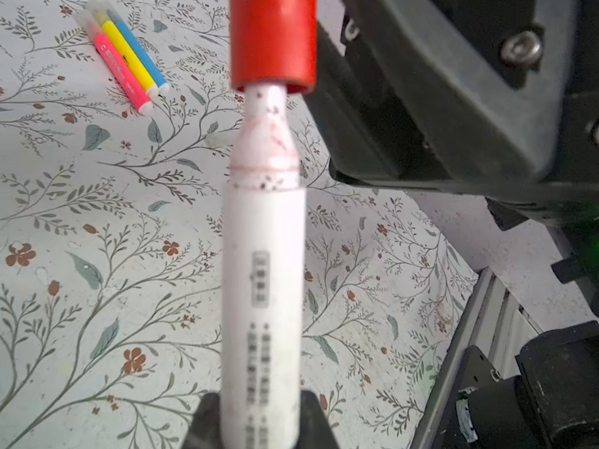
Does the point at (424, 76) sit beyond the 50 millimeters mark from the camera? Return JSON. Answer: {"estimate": true}
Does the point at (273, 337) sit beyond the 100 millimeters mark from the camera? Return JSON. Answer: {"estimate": false}
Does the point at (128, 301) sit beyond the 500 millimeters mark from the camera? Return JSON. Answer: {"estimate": false}
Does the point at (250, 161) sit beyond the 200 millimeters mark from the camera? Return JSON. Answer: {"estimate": false}
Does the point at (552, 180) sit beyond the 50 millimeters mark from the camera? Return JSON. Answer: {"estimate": true}
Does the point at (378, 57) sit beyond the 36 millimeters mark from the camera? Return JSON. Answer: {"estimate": true}
